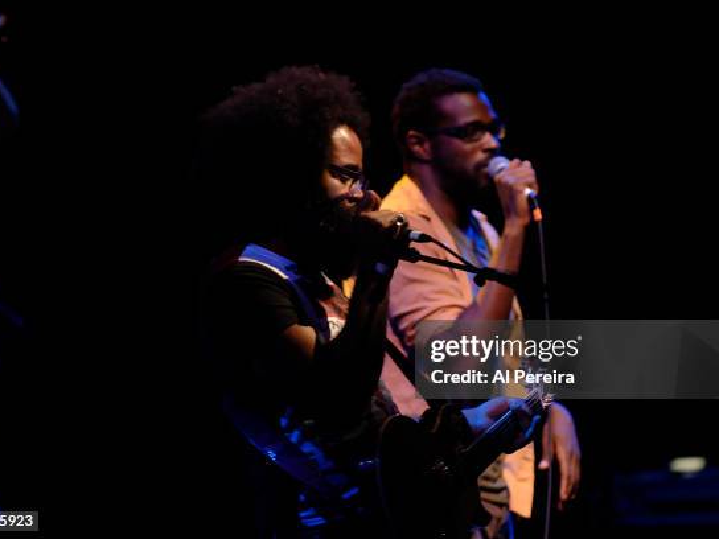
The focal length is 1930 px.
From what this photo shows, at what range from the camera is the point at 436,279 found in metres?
5.90

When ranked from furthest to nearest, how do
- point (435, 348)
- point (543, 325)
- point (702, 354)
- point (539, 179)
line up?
1. point (539, 179)
2. point (702, 354)
3. point (543, 325)
4. point (435, 348)

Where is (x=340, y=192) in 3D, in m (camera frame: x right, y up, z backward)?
(-0.05, 0.19, -4.82)

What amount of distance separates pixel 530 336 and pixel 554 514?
663 millimetres

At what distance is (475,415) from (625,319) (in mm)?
4824

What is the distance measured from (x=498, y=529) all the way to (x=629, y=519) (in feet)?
12.1

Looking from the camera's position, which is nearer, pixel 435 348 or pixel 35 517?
pixel 435 348

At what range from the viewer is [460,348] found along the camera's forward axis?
219 inches

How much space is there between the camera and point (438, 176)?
6.61 meters

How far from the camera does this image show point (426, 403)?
5537mm

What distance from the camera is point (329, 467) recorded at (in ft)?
14.0

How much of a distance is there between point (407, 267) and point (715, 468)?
354cm

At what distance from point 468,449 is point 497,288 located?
107 centimetres

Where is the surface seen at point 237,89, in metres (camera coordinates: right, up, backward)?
(-0.36, 0.52, -5.60)

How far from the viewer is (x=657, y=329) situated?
27.4ft

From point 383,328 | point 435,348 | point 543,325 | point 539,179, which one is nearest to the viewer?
point 383,328

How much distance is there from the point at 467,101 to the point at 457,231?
0.49m

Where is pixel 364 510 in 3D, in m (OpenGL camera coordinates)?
(0.01, -0.53, -4.20)

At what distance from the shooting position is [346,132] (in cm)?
517

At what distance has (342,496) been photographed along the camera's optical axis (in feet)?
13.8

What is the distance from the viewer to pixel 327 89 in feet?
17.9

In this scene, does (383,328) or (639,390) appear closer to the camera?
(383,328)
